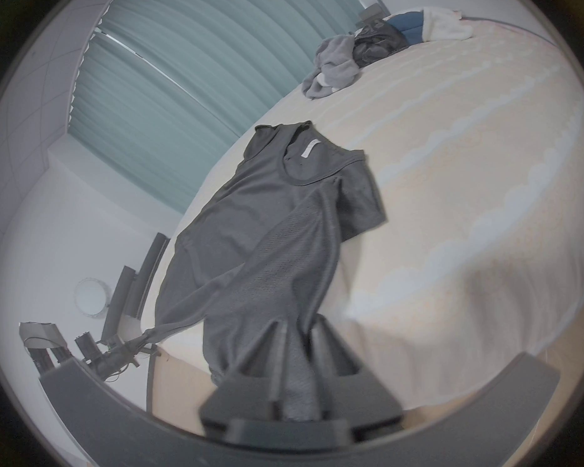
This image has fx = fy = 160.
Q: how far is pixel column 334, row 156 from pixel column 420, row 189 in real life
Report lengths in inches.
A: Approximately 4 inches.
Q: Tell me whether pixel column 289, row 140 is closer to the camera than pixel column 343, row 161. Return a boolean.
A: False
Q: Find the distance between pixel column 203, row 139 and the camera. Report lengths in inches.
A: Approximately 58 inches.
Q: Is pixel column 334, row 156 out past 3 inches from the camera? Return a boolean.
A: True
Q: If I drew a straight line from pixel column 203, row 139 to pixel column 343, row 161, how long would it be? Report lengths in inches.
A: Approximately 75 inches.
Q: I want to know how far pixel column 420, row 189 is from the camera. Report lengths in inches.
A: Approximately 3 inches.
